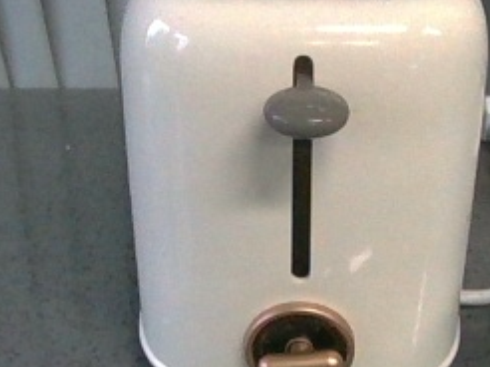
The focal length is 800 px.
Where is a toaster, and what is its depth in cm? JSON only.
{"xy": [303, 102], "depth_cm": 22.1}
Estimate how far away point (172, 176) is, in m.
0.262
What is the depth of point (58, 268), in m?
0.406
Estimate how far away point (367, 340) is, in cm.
28.8
